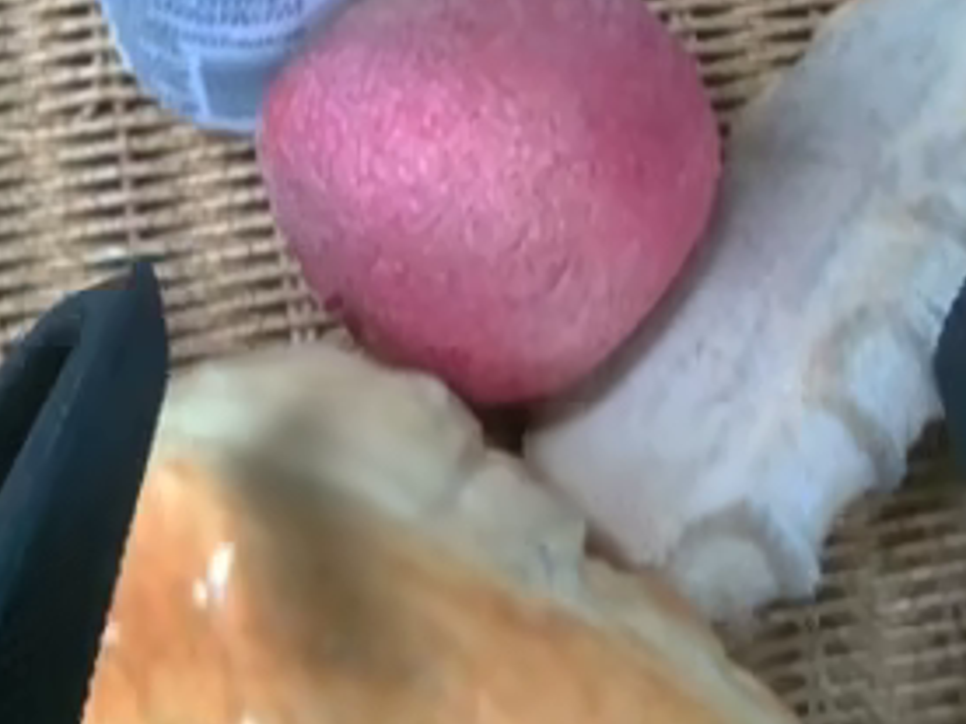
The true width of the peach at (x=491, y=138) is 6.4 centimeters.
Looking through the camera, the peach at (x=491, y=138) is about 15.5 centimeters away.
